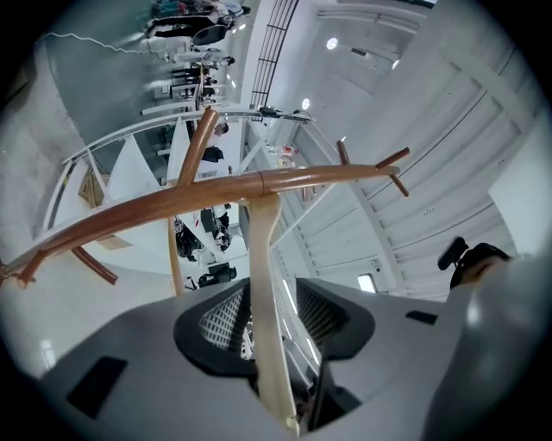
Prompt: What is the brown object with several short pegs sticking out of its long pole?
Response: A wooden coat rack

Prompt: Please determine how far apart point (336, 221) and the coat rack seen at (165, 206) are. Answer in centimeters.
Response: 232

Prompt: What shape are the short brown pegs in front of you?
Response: They are short, straight rods.

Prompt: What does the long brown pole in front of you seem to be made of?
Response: It seems to be made of wood.

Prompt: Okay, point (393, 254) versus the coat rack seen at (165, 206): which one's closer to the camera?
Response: coat rack seen at (165, 206)

